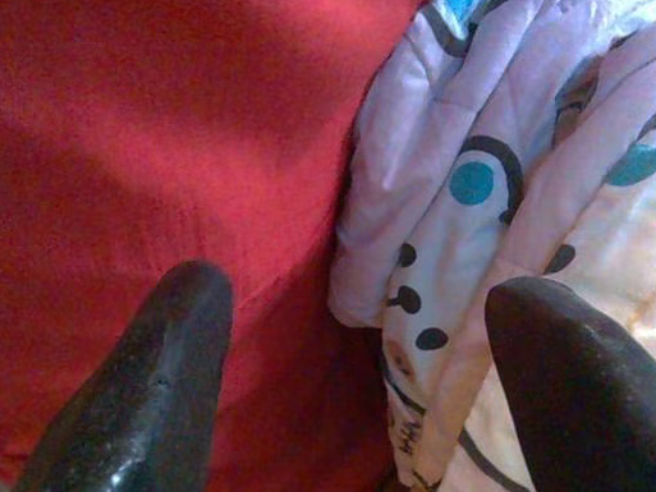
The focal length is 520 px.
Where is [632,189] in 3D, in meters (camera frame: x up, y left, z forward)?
(0.028, -0.150, 0.255)

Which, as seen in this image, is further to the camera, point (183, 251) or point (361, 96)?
point (361, 96)

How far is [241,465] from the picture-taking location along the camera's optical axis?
1.235 ft

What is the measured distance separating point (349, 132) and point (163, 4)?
0.622ft

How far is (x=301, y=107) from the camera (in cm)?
21.0

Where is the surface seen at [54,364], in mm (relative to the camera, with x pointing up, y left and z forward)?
(-47, 109, 201)

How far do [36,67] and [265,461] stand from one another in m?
0.36

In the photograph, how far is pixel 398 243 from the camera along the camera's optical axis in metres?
0.34

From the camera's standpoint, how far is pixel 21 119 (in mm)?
124

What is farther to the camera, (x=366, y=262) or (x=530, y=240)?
(x=366, y=262)

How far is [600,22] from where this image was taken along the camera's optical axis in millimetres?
292

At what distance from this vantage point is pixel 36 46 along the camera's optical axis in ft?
0.38

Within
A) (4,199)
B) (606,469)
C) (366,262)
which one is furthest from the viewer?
(366,262)

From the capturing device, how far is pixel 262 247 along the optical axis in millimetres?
250

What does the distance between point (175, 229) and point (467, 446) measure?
202 mm

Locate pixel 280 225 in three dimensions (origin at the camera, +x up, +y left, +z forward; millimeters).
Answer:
(10, 24, 255)

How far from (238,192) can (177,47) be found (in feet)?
0.24

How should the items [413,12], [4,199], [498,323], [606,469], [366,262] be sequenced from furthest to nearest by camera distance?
1. [366,262]
2. [413,12]
3. [4,199]
4. [498,323]
5. [606,469]

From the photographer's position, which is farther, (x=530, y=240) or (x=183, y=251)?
(x=530, y=240)

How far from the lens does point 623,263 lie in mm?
249

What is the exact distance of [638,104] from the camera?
26.4 cm

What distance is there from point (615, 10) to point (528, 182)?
0.11 meters

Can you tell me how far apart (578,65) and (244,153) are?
0.667 ft
